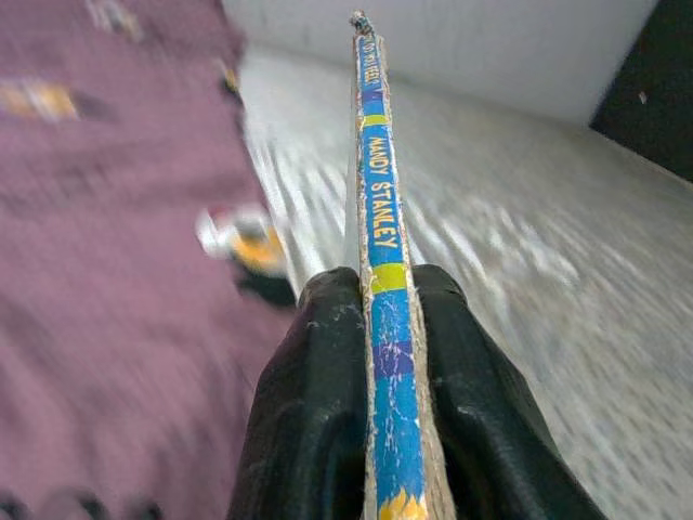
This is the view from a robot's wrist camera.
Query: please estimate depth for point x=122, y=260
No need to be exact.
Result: Point x=122, y=260 sits about 0.29 m away.
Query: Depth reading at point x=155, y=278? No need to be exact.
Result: I'd say 0.28 m.
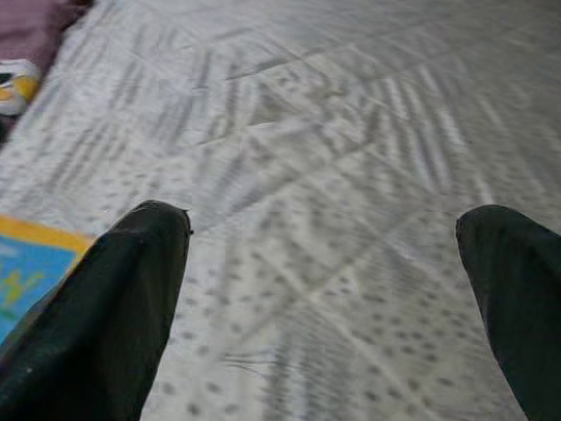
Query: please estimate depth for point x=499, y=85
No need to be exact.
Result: Point x=499, y=85 sits about 0.63 m away.
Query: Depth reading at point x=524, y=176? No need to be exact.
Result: I'd say 0.47 m.
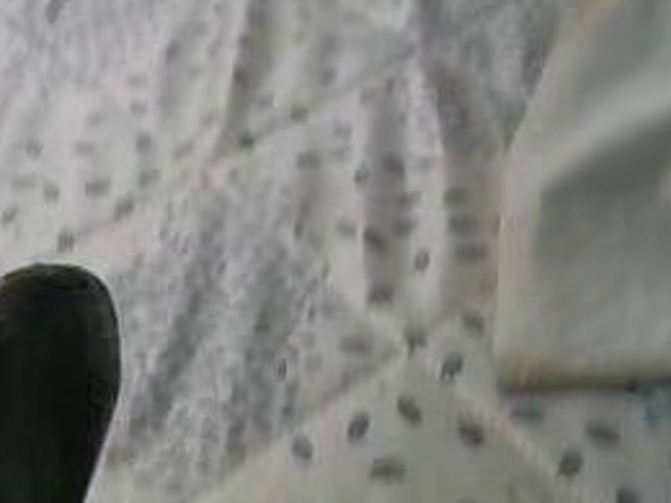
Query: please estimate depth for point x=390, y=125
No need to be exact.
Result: Point x=390, y=125 sits about 0.35 m away.
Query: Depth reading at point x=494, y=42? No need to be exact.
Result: I'd say 0.38 m.
